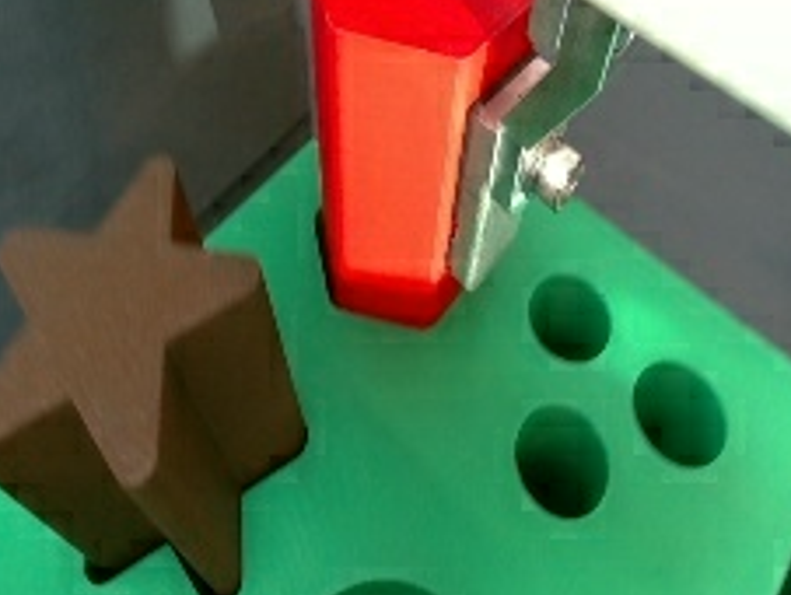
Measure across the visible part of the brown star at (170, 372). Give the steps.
Real size ≈ 5.6 cm
Edges: (20, 334), (294, 404)
Size in the image = √((294 − 20)² + (404 − 334)²) = 283 px
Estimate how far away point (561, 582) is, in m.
0.122
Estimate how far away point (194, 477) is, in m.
0.105
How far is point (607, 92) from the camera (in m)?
0.264
